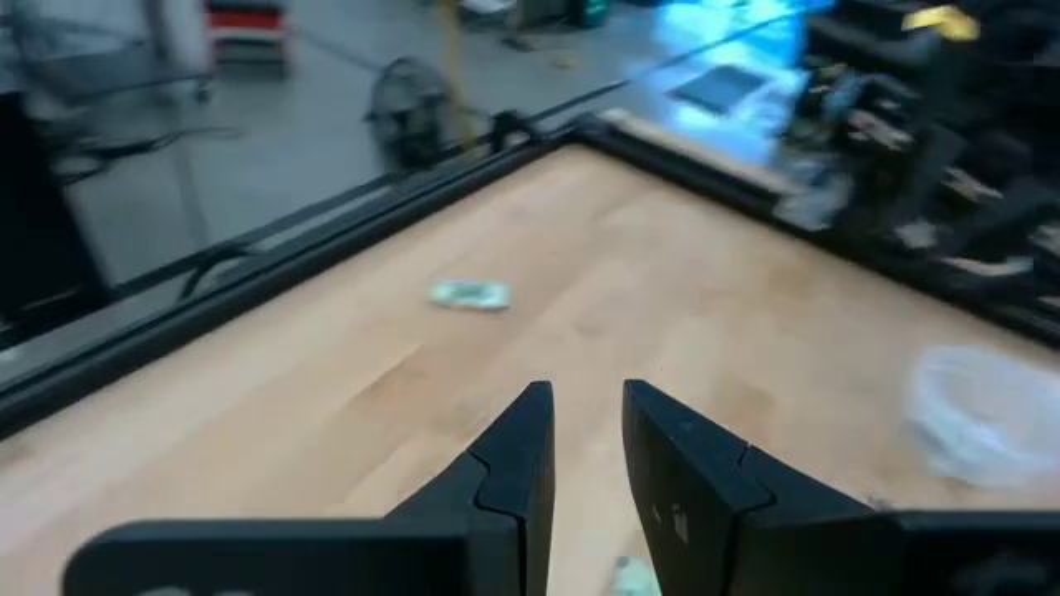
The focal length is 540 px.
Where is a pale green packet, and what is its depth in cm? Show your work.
Location: (454, 292)
Edges: (429, 294), (509, 294)
Apparent size = 509 − 429 = 80 px
Physical size ≈ 6.5 cm
Depth = focal length × physical size / apparent size = 540 × 6.5 / 80 = 43.9 cm
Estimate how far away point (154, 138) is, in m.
2.206
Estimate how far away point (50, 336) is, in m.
1.342
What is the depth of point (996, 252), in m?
0.323
